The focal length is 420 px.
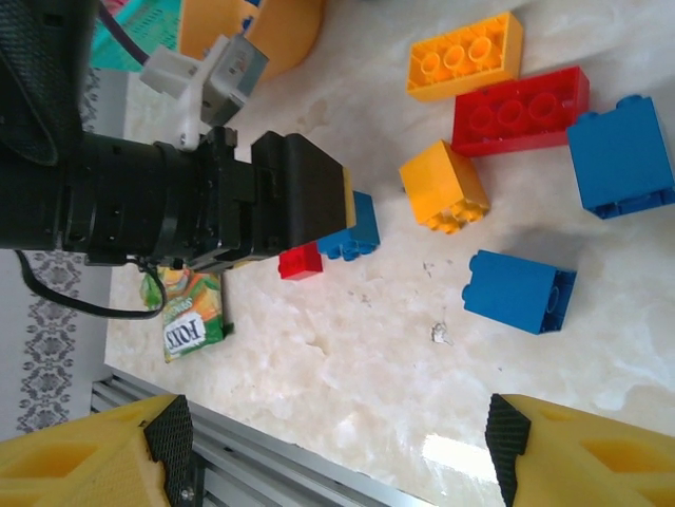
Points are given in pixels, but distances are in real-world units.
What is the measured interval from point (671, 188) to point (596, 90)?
0.07 metres

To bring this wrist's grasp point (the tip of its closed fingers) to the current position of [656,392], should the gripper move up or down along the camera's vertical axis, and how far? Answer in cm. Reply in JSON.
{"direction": "down", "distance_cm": 2.3}

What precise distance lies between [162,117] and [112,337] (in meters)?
0.36

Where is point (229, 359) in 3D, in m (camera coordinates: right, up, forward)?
(-0.110, -0.103, 0.421)

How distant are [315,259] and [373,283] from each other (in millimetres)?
59

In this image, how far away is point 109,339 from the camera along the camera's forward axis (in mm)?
689

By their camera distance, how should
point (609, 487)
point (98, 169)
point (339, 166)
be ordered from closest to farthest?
point (609, 487) → point (98, 169) → point (339, 166)

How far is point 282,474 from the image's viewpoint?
0.35 meters

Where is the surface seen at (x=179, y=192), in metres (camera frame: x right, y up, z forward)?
(-0.074, 0.031, 0.195)

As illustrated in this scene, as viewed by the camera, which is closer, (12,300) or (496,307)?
(496,307)

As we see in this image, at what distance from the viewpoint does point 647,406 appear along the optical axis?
7.06 inches

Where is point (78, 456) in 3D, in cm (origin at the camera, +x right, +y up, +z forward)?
(-4.4, -3.3, 6.9)

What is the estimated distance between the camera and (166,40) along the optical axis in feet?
1.74

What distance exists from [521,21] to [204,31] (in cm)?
33.1

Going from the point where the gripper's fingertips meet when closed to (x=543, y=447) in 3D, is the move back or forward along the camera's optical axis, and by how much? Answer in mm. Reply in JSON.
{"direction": "back", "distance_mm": 23}

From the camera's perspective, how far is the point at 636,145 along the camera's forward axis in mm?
164

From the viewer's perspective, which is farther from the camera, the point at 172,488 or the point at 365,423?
the point at 365,423

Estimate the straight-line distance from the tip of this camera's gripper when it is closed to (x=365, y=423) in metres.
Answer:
0.21

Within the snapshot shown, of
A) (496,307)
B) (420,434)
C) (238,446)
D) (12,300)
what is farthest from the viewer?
(12,300)

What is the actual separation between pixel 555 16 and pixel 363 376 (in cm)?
24.7

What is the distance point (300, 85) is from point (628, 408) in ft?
1.11

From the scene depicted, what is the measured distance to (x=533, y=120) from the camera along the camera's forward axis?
0.667 feet

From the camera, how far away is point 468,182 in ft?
0.75

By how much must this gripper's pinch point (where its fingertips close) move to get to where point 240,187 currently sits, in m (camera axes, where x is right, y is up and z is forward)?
(-0.045, 0.068, 0.098)

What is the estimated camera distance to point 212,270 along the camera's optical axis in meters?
0.23

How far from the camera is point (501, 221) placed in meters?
0.23

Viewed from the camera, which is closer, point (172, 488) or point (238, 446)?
point (172, 488)
